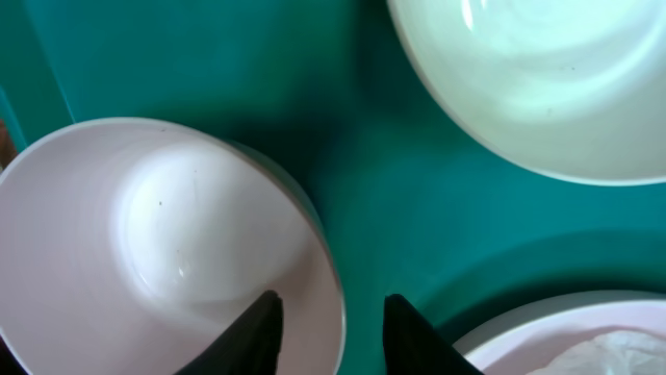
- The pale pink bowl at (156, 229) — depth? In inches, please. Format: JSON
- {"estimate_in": 5.7}
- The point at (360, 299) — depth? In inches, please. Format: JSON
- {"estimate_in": 6.0}
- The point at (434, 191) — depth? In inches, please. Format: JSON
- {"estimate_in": 5.4}
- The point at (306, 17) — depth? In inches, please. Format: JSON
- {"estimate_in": 4.9}
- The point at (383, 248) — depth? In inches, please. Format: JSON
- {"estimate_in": 5.7}
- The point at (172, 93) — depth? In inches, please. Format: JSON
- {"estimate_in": 5.3}
